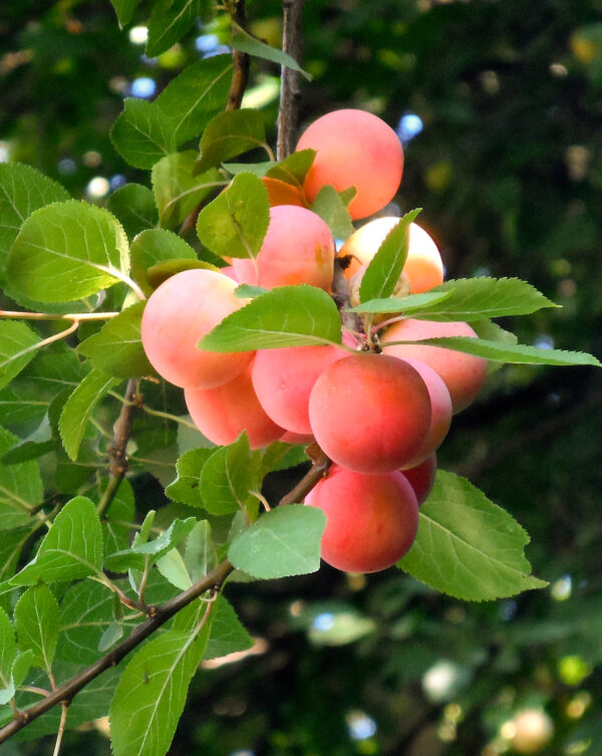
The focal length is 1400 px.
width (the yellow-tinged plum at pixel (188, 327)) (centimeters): 3.3
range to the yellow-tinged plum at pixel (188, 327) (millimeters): 400
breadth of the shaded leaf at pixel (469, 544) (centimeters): 3.5
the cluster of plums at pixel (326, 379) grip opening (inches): 3.6
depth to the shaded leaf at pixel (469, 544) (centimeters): 47.0
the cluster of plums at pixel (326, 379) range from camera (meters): 0.386
